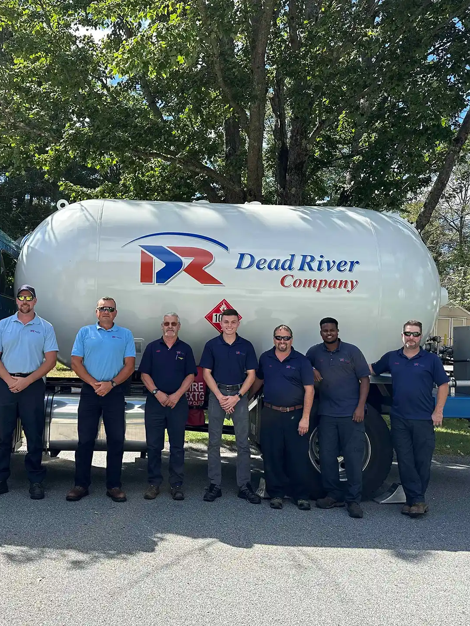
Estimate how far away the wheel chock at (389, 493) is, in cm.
616.4
